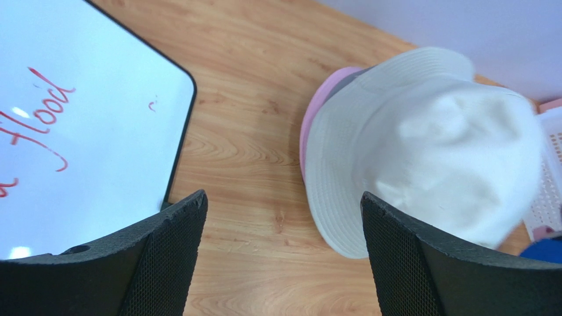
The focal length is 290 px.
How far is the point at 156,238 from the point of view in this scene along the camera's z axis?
9.1cm

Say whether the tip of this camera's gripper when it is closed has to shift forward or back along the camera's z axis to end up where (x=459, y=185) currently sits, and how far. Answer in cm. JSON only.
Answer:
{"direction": "forward", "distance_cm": 7.0}

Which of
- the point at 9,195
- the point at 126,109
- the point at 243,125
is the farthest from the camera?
the point at 243,125

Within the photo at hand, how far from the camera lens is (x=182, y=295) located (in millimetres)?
114

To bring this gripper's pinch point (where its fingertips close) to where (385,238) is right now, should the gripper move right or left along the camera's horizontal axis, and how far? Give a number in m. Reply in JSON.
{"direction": "right", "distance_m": 0.040}

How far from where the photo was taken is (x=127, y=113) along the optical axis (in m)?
0.321

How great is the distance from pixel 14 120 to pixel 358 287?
46.8 centimetres

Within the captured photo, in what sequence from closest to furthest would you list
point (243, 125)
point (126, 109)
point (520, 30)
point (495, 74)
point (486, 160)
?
1. point (486, 160)
2. point (126, 109)
3. point (243, 125)
4. point (520, 30)
5. point (495, 74)

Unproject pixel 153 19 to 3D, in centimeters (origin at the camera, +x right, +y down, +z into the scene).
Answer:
(-19.5, -20.9, 41.8)

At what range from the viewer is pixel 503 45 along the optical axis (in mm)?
584

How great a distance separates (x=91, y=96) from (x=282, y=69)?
0.287m

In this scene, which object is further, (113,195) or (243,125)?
(243,125)

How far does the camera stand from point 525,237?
616 millimetres

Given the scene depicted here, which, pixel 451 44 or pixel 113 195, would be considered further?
pixel 451 44

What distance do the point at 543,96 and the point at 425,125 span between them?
2.468 feet

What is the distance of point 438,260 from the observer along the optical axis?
74mm

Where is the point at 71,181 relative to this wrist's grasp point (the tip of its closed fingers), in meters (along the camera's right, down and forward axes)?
(-0.204, 0.000, 0.121)

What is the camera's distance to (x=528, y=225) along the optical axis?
1.920 feet

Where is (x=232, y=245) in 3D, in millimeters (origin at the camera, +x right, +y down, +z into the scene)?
(-73, 117, 393)

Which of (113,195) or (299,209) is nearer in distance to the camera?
(113,195)

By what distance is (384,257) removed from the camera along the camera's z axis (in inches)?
4.44

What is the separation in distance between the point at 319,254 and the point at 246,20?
39.9 cm

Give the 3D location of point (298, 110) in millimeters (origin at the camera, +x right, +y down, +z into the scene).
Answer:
(23, -83, 476)

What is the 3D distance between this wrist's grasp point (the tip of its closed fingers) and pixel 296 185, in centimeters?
29.8

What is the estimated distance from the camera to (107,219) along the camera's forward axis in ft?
0.965

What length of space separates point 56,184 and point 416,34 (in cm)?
64.9

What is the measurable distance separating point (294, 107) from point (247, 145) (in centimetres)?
10.7
